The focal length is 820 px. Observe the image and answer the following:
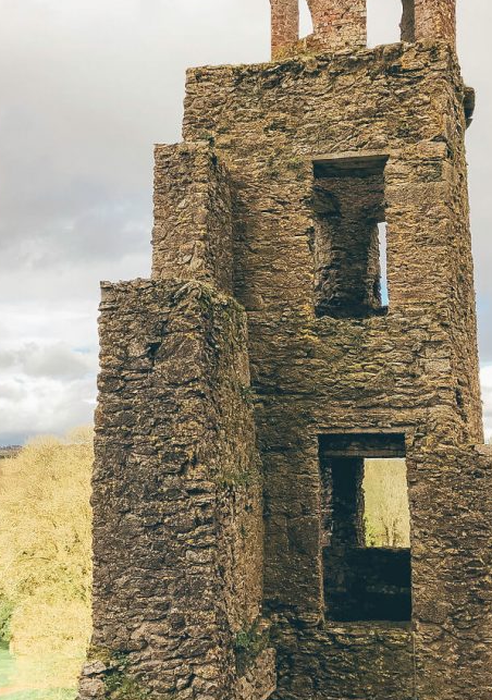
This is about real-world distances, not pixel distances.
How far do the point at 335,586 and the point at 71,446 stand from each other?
14.6m

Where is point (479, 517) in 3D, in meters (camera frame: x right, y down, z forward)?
(2.33, 1.68, 8.19)

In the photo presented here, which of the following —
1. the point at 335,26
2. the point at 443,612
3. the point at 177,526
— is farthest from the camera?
the point at 335,26

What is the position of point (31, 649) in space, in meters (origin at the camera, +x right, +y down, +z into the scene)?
(-4.68, 6.52, 17.44)

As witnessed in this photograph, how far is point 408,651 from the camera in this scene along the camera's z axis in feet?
27.0

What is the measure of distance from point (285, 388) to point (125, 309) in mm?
2537

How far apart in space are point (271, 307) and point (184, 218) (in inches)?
57.4

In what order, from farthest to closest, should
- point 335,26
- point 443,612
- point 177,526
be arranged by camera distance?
point 335,26
point 443,612
point 177,526

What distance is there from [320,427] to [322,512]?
279 cm

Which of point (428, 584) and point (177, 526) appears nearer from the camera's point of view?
point (177, 526)

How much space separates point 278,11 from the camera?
10.7 m

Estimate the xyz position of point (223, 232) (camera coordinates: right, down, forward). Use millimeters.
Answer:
(-248, -1293, 9024)

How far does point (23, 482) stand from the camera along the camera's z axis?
23.7 m

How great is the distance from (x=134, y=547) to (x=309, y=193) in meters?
4.58

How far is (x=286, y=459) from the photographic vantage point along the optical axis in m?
8.79

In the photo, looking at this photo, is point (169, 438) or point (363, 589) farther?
point (363, 589)

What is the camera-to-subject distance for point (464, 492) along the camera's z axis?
27.2ft

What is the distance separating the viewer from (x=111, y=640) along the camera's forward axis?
6.59m

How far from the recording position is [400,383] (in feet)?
28.7

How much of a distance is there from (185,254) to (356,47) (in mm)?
3295

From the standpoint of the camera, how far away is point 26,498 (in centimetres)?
2152

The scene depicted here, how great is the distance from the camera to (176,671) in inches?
254

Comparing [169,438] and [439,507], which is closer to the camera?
[169,438]
